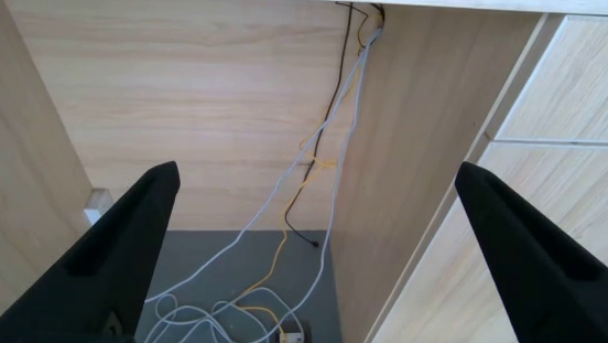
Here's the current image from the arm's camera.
Q1. How much extra distance from the camera does the point at column 165, row 279 have compared with the point at column 107, row 10 in inches?
A1. 13.8 inches

Q2. how far apart the point at column 52, row 203 and the point at column 356, row 215
Report lengths in inches.
A2. 28.2 inches

Q3. Distance between the point at column 107, row 10 and the point at column 338, row 301 please
Report lengths in inches.
A3. 35.7 inches

Q4. Depth check: which is nearer the camera, the point at column 52, row 203 or the point at column 337, row 259?
A4. the point at column 52, row 203

Q5. depth of the point at column 356, row 215
Report lengths in inches.
A5. 35.1 inches

Q6. Does the point at column 274, row 6 sit beyond the 60 inches mark from the camera? True or false?
A6. false

Q7. Need depth of the point at column 338, row 301 from the camera. Report lengths in inches.
A7. 41.8 inches

